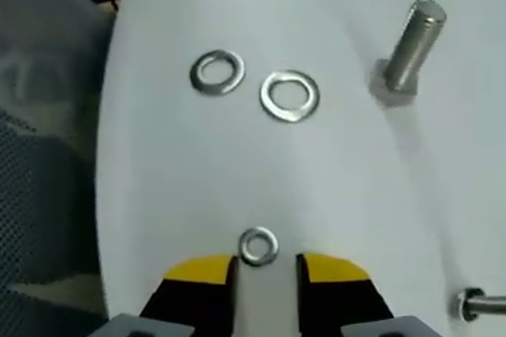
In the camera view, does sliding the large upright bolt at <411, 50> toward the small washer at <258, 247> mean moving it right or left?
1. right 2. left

2. left

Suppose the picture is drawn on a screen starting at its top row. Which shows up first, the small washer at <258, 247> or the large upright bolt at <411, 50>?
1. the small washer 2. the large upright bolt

2. the large upright bolt

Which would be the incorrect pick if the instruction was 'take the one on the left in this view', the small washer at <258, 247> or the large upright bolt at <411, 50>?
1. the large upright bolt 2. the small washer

1. the large upright bolt

